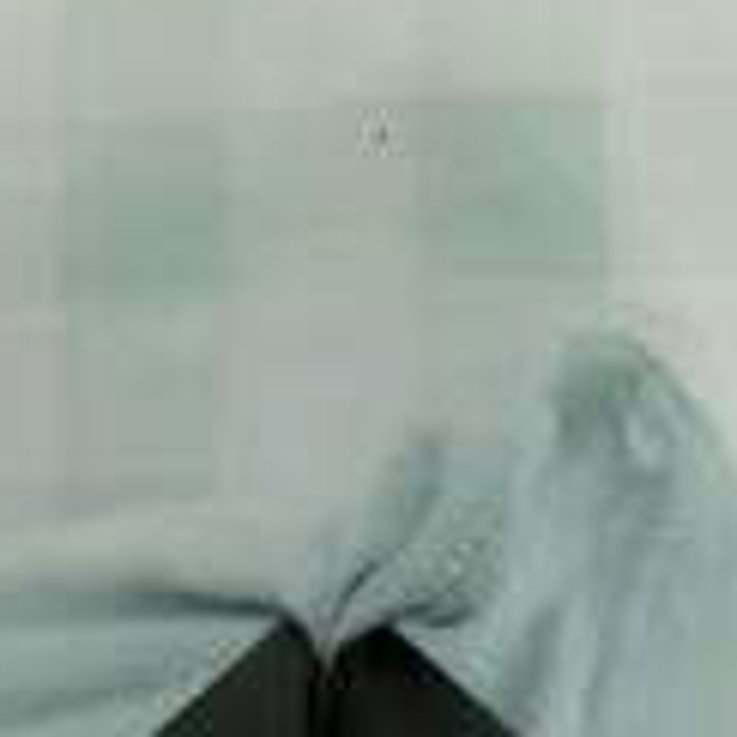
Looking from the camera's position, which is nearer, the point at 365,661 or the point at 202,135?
the point at 365,661

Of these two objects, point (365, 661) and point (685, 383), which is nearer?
point (365, 661)

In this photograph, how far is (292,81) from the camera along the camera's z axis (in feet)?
1.018

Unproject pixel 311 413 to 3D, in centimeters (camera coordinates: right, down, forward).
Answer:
(-1.3, 1.0, 30.3)

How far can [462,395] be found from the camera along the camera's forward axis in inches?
11.64

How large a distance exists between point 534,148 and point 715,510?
8.5cm

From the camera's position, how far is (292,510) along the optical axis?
30.2 cm

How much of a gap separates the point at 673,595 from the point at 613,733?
0.099 ft

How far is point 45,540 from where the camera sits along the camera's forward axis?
31.3cm

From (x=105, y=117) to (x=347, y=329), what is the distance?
7.7 cm

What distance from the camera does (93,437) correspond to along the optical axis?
0.312 metres

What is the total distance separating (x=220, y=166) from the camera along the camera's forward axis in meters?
0.312

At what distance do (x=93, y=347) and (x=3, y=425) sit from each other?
2.9 centimetres

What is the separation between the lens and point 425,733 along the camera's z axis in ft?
0.489

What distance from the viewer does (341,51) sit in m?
0.308

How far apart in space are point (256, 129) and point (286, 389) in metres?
0.059

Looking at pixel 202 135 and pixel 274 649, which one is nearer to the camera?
pixel 274 649

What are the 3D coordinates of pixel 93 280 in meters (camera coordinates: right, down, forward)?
(-0.063, -0.020, 0.315)

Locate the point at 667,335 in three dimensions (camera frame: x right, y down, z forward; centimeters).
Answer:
(6.2, -0.7, 28.8)

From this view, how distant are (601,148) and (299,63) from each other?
70mm

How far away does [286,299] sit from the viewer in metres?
0.306
